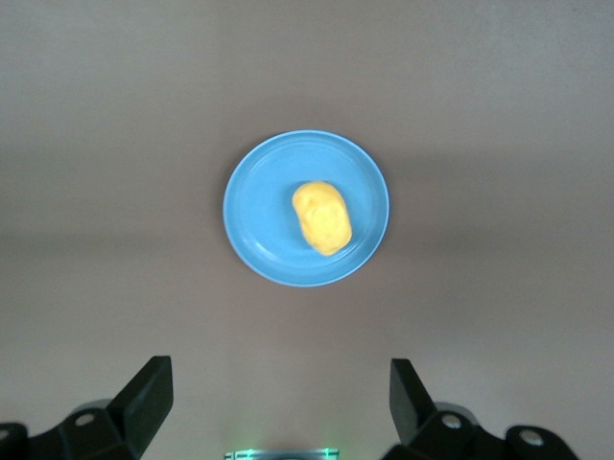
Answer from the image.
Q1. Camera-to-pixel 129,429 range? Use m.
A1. 0.115 meters.

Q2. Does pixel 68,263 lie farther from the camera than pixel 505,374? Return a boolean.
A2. False

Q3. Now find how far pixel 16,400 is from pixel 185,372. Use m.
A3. 0.257 meters.

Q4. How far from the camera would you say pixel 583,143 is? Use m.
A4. 0.454 meters.

